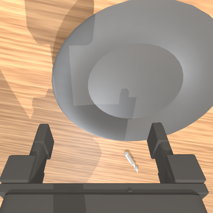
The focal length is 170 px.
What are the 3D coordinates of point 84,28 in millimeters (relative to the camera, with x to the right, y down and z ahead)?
(-25, -85, 187)

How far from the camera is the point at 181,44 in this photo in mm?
209

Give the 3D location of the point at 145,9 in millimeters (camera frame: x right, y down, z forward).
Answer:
(39, -98, 176)

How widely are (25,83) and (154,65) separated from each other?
192 mm

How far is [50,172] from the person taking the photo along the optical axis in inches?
18.75

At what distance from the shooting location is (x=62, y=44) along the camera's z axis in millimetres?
199

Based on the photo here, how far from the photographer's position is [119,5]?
17.1cm

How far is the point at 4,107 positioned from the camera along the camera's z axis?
0.298 meters

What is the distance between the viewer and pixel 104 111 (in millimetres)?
295

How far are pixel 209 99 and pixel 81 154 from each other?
0.926ft

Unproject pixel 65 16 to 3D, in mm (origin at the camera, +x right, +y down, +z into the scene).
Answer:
(-48, -103, 194)

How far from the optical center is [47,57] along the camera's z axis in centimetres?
22.9

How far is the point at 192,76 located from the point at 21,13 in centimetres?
22.8

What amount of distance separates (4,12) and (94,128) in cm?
21.6

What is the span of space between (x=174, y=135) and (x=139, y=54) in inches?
7.80

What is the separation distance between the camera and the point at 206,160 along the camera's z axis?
1.341 feet

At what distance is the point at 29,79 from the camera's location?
255mm
